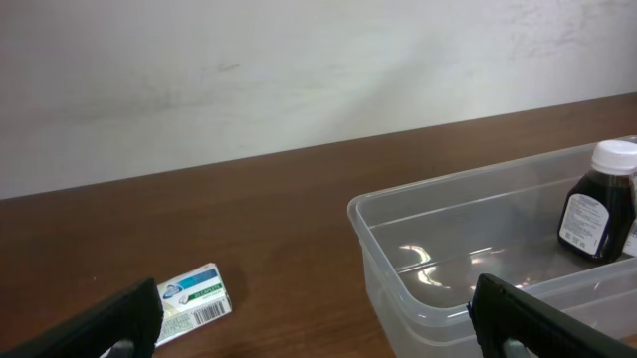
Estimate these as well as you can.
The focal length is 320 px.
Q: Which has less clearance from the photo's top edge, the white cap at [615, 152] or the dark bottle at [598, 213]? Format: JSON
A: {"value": "the white cap"}
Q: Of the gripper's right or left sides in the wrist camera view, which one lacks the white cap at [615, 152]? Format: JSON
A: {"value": "left"}
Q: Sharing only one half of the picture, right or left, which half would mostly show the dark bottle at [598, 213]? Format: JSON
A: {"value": "right"}
